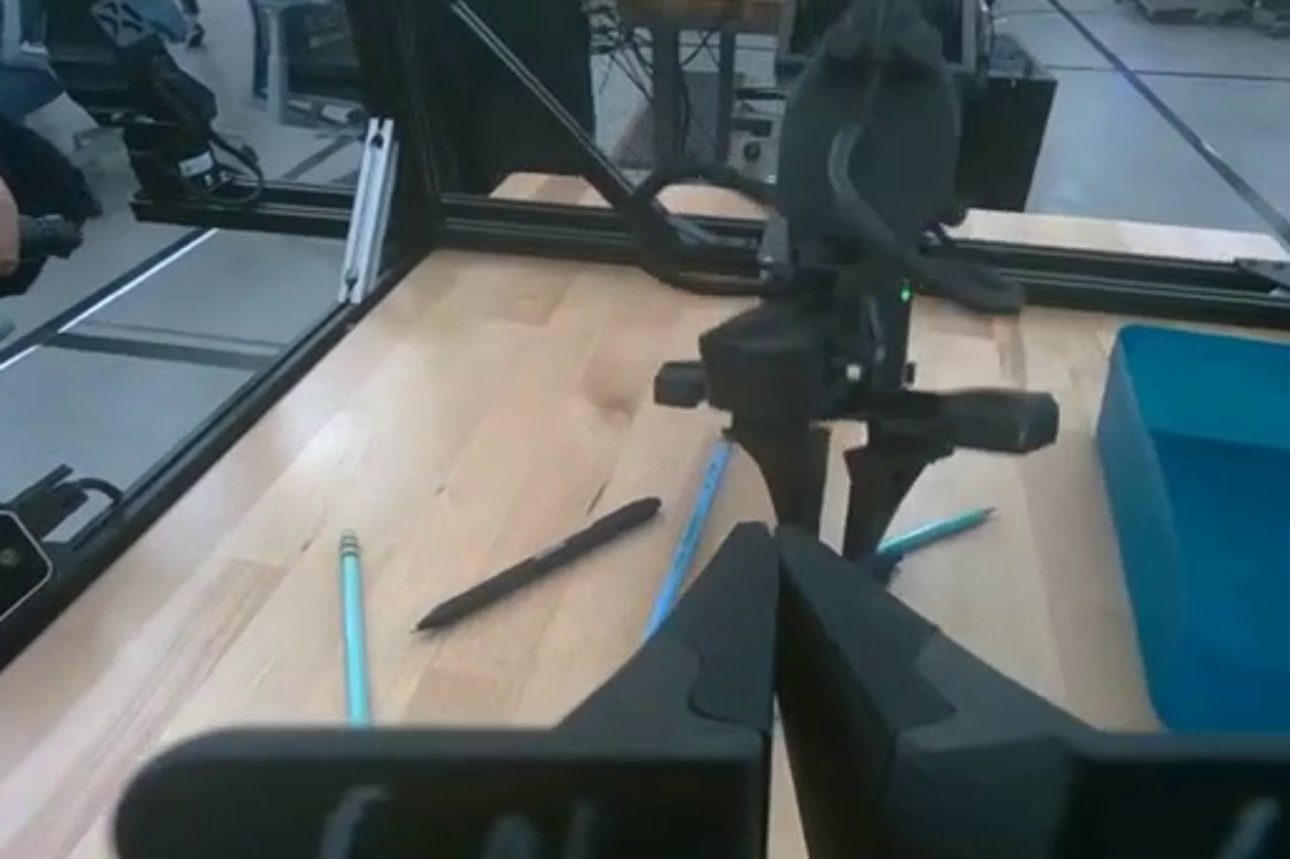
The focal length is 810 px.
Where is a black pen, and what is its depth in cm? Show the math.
Location: (634, 512)
Edge pixels: (419, 629), (658, 501)
Size in the image = √((658 - 419)² + (629 - 501)²) = 271 px
Actual size ≈ 13.8 cm
Distance from the camera = focal length × actual size / size in the image = 810 × 13.8 / 271 = 41.2 cm
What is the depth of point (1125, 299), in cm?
62.3
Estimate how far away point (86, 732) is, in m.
0.334
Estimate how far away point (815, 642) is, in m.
0.081
